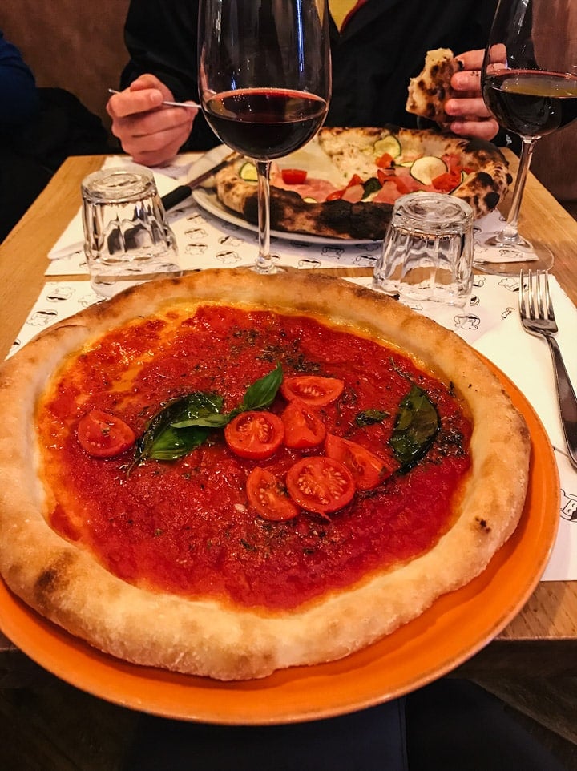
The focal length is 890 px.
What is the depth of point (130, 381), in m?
0.594
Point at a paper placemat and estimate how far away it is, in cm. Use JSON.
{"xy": [242, 240], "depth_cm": 77.6}
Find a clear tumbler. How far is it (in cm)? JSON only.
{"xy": [125, 230], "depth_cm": 71.7}
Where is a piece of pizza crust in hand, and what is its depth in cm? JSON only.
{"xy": [433, 86], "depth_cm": 87.7}
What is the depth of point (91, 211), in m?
0.703
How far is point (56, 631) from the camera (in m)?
0.467
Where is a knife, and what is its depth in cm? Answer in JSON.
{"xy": [194, 183], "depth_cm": 82.6}
